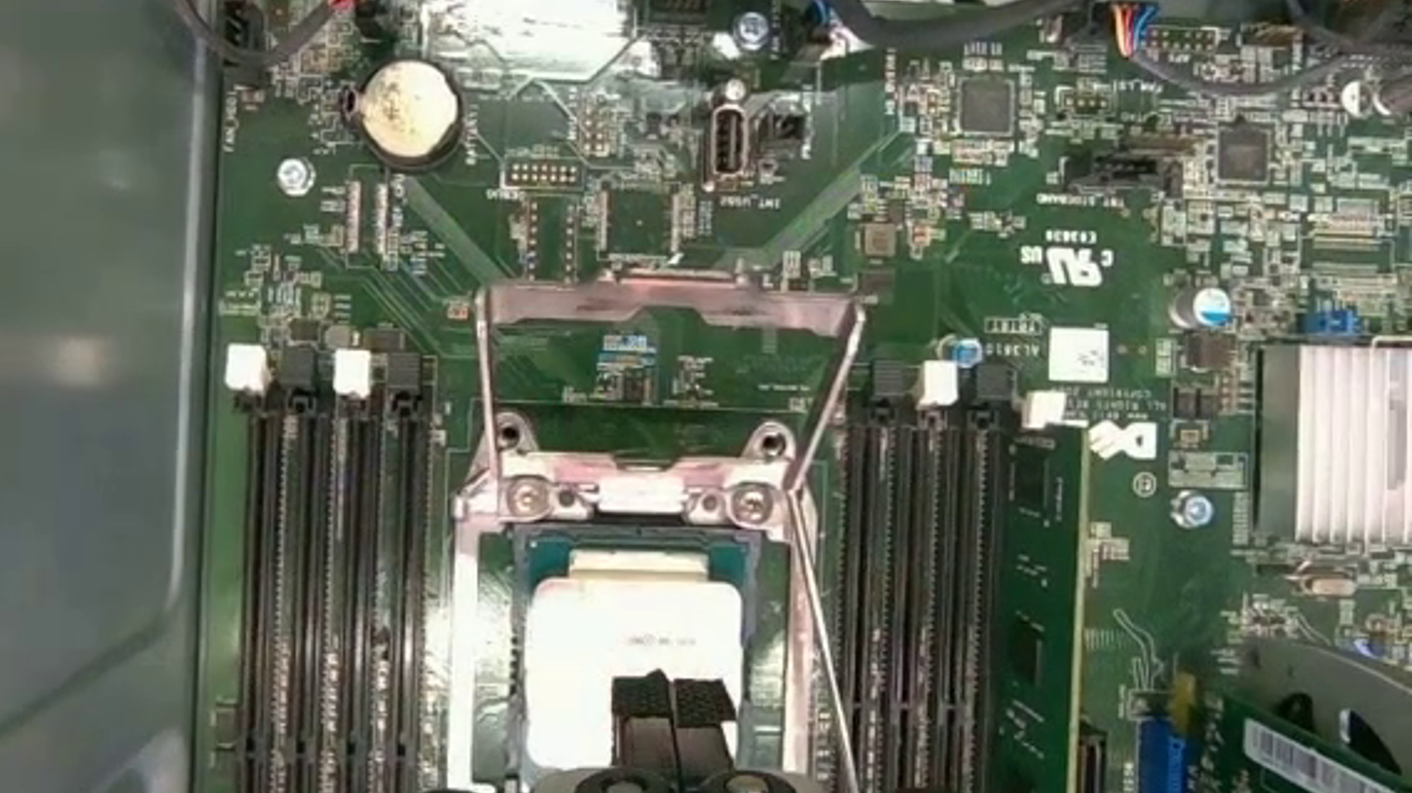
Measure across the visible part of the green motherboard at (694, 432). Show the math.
Physical size ≈ 22.8 cm
Endpoints: (210, 432), (1256, 432)
Size in pixels = 1256 - 210 = 1046 px
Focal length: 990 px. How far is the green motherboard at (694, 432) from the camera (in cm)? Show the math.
Distance = focal length · physical size / size in pixels = 990 · 22.8 / 1046 = 21.6 cm
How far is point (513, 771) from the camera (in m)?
0.206
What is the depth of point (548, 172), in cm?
21.1
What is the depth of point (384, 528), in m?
0.207
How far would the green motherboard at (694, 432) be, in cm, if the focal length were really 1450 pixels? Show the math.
Distance = focal length · physical size / size in pixels = 1450 · 22.8 / 1046 = 31.6 cm
